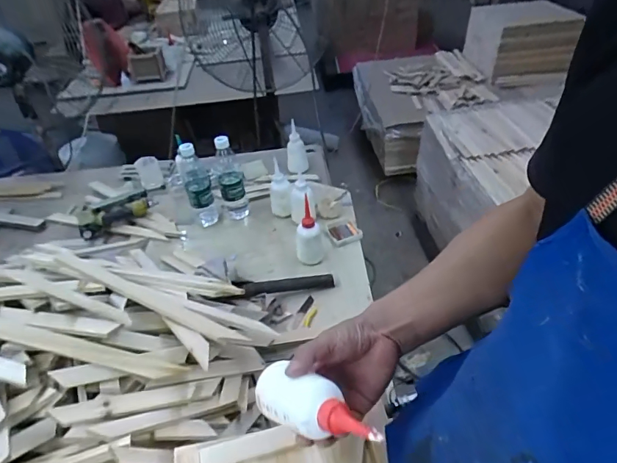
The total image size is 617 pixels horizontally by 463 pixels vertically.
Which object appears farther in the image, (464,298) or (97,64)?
(97,64)

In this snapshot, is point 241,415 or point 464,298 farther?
point 241,415

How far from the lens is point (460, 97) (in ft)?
6.817

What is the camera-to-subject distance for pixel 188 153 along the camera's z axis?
3.396ft

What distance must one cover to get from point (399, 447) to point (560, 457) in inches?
9.24

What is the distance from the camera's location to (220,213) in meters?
1.136

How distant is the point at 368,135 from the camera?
2.257 m

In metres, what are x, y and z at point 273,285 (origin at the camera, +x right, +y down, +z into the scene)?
(-0.073, 0.113, 0.892)

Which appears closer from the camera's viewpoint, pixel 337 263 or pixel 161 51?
pixel 337 263

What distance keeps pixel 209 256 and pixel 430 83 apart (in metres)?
1.705

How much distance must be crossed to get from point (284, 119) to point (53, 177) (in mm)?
1372

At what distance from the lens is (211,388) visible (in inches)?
26.59

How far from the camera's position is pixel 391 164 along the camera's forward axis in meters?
2.174

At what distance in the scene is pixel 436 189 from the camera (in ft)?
5.520

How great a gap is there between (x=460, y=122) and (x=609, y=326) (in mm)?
1629

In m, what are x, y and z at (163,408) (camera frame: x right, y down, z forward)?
(-0.209, 0.255, 0.613)

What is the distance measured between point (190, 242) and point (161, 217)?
139 mm

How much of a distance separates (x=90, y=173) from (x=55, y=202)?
0.136 metres

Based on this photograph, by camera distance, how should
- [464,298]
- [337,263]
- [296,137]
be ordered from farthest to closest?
[296,137] → [337,263] → [464,298]

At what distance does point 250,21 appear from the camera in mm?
1560

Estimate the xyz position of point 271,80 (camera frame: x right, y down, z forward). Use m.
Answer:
(-0.145, -0.591, 1.669)

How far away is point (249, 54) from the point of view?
1923 millimetres

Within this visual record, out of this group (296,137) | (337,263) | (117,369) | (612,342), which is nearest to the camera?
(612,342)
